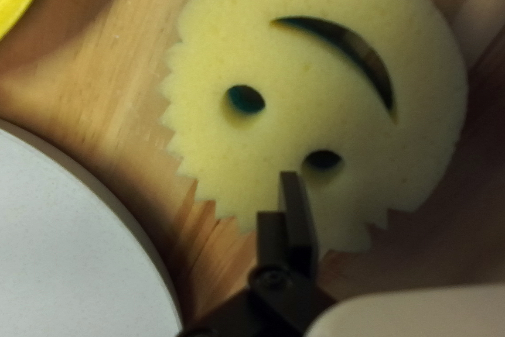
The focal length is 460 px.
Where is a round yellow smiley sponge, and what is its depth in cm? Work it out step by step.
Pixel: (279, 109)
Edge pixels: (168, 107), (465, 107)
Apparent size = 465 - 168 = 297 px
True size: about 9.5 cm
Depth = focal length * true size / apparent size = 460 * 9.5 / 297 = 14.7 cm
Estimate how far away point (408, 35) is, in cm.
13.4
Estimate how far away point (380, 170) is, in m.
0.153
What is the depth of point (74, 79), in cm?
19.8
